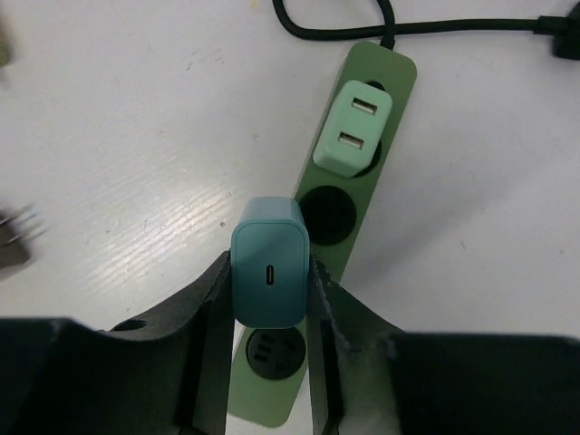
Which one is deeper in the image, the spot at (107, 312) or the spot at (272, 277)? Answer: spot at (107, 312)
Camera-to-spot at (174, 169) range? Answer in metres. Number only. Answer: 0.242
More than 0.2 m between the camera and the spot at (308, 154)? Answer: Yes.
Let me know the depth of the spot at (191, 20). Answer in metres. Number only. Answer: 0.240
